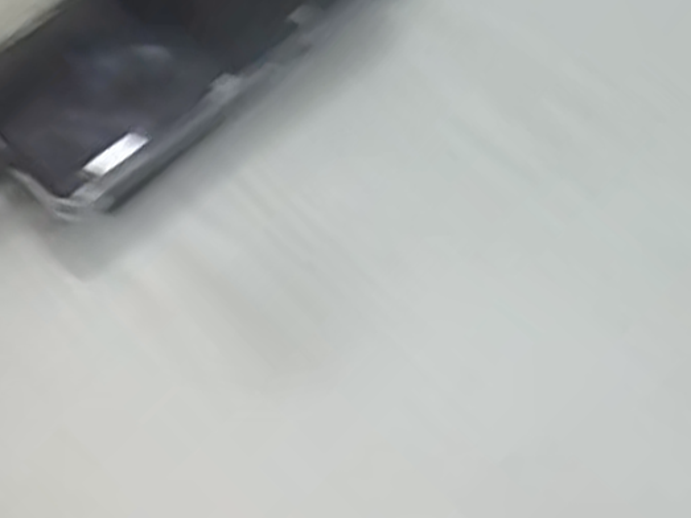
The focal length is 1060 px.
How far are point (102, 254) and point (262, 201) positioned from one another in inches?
2.38

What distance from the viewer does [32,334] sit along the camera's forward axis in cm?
34.2

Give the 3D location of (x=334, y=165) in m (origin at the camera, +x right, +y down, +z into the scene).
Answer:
(-0.005, -0.033, 0.390)

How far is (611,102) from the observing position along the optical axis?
0.421m

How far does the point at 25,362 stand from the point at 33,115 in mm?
88

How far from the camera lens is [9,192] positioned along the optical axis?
0.357m

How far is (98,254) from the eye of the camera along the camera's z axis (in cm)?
35.7

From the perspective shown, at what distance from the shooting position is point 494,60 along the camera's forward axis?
1.360ft

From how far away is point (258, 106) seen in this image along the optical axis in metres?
0.383

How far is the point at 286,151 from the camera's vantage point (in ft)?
1.260

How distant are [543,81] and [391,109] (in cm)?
6.1

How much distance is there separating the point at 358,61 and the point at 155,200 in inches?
3.62

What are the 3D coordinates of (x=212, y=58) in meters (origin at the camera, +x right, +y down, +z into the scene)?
(-0.051, -0.074, 0.400)

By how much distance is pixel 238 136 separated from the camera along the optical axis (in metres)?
0.378

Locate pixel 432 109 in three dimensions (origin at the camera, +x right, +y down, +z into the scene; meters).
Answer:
(0.031, -0.054, 0.403)

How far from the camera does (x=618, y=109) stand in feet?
1.382
